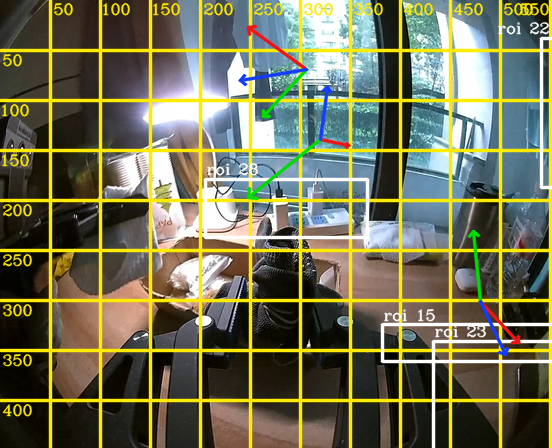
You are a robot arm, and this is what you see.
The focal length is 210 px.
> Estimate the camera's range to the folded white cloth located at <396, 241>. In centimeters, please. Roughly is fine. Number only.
35
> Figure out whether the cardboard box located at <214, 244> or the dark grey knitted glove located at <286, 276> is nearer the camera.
dark grey knitted glove
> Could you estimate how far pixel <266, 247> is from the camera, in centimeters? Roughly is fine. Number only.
10
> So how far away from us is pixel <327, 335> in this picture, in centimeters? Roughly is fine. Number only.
7
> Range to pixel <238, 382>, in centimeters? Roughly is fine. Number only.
20
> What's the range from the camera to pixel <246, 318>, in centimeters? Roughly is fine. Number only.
10
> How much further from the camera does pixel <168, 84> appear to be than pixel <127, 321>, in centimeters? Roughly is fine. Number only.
11
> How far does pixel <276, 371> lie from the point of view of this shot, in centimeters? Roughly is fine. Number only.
21
